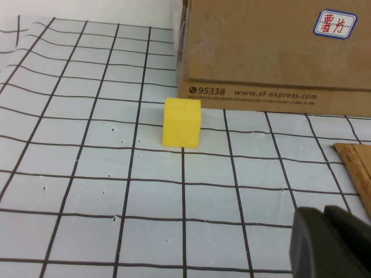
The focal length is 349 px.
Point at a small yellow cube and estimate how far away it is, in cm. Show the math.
Position in the image: (182, 122)
Endpoints: (180, 147), (184, 99)
Size in the image = √((184 - 180)² + (147 - 99)²) = 48 px
Real size ≈ 4.8 cm
Distance from the camera = focal length · real size / size in the image = 349 · 4.8 / 48 = 34.9 cm
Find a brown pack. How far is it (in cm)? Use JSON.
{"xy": [357, 165], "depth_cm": 33.5}
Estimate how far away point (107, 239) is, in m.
0.26
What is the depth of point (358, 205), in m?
0.32
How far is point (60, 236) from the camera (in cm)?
26.2
